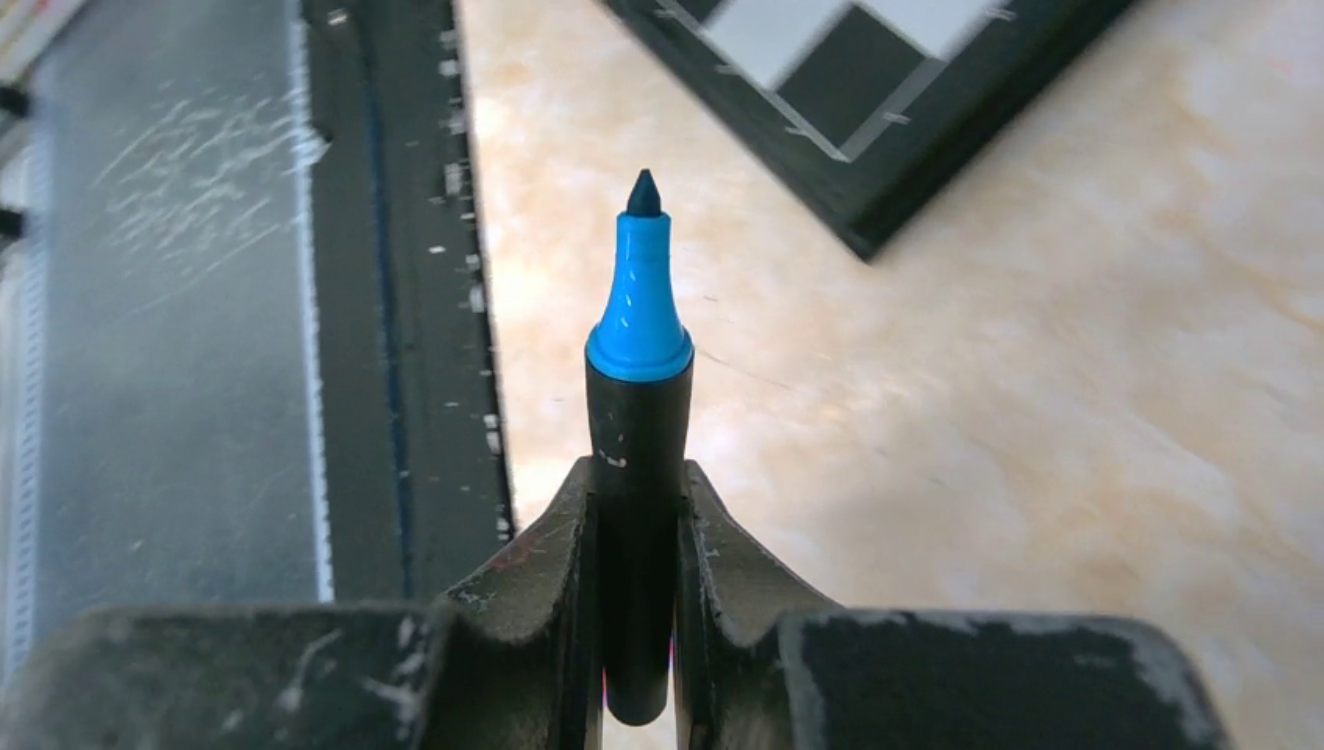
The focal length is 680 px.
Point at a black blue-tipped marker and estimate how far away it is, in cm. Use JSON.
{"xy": [640, 347], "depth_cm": 9.7}
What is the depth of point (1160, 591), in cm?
17.8
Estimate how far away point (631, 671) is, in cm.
12.7
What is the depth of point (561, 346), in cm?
28.8
